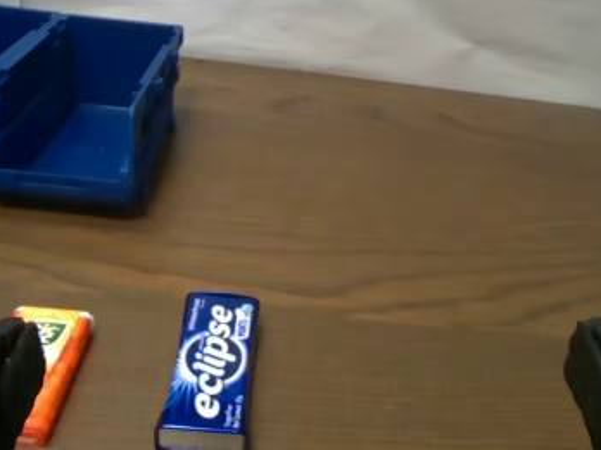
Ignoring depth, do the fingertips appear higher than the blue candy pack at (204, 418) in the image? Yes.
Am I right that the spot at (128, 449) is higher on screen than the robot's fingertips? No.
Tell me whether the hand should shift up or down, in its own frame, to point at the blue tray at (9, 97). Shift down.
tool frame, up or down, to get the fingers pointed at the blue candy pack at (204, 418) It's down in the gripper's frame.
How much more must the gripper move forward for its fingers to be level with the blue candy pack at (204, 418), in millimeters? Still 77 millimeters.
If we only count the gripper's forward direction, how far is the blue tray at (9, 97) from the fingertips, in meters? Something like 0.257 meters.
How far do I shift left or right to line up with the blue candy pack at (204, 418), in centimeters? Should be 4.6 centimeters left.
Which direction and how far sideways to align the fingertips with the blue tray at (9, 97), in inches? 7.9 inches left.
